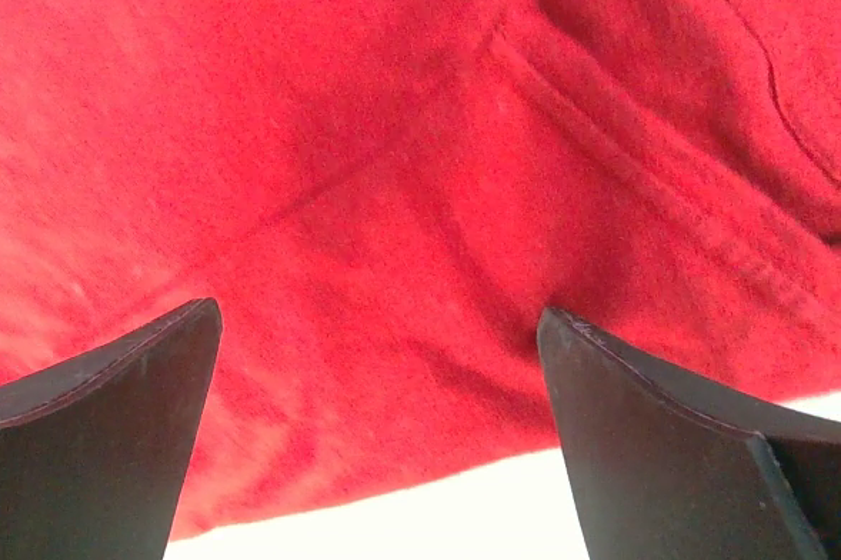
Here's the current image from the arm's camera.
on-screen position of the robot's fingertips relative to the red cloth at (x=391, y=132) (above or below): below
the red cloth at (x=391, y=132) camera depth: 14.2 cm
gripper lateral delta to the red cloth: 0.4 cm to the right
